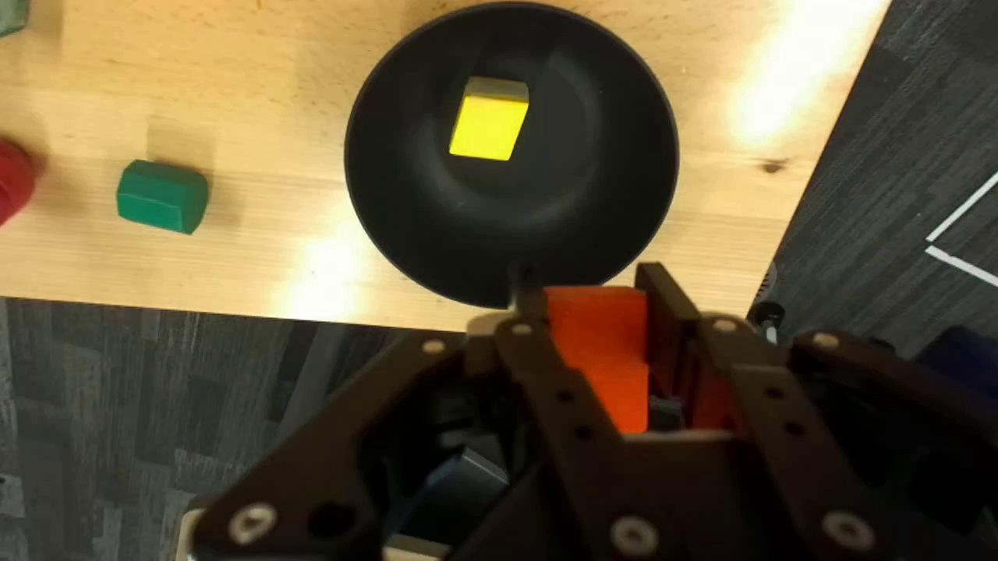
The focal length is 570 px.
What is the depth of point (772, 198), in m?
0.371
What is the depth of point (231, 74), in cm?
32.9
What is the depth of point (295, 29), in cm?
31.4
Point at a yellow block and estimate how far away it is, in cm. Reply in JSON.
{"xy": [490, 128], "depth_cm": 30.1}
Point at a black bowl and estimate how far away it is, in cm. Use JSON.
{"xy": [406, 226], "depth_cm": 33.9}
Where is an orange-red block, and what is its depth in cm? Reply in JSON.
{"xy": [600, 344], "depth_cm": 14.7}
